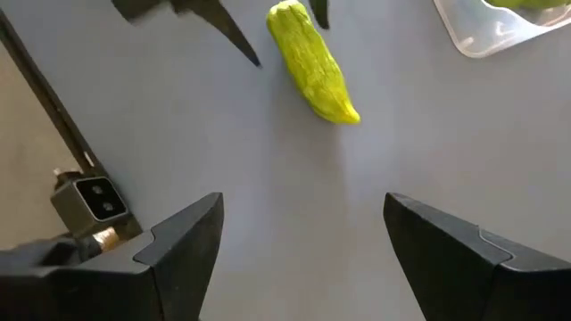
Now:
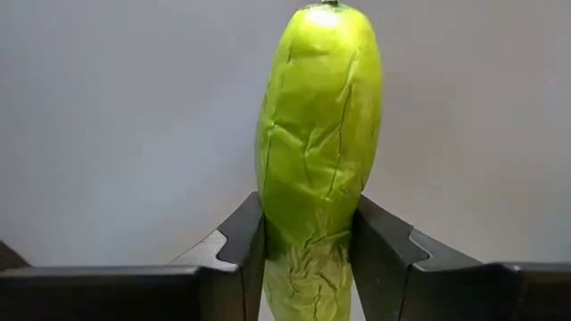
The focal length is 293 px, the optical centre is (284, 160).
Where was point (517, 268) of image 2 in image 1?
on the gripper
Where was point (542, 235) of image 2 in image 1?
out of view
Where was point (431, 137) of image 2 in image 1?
[491, 197]
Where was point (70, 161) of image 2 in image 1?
[217, 176]
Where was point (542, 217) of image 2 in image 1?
out of view
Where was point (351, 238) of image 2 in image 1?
on the gripper
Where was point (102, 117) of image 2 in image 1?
[250, 147]
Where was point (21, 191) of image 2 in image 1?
[175, 193]
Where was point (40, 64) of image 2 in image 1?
[221, 108]
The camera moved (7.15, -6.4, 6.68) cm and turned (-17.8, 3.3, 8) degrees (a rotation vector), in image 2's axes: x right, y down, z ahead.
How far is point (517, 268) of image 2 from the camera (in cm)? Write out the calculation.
Same point in image 1: it moves with the camera, so can't triangulate
Depth: about 3.6 cm
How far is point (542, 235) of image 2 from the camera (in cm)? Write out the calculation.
Same point in image 1: out of view, so can't triangulate
Depth: about 25.5 cm
